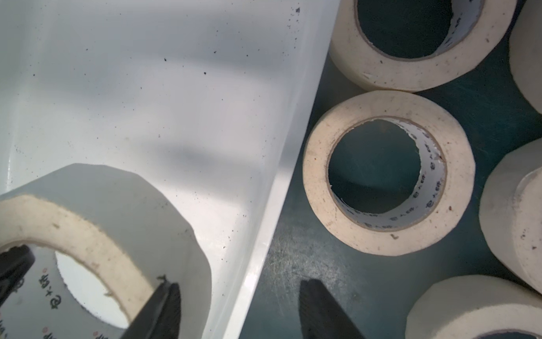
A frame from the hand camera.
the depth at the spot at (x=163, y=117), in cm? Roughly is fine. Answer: 25 centimetres.
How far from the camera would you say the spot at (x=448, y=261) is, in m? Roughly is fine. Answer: 0.25 metres.
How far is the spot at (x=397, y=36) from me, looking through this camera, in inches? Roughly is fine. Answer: 9 inches.
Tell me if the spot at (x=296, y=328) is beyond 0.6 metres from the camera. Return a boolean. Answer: False
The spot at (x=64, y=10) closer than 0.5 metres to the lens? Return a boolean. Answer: True
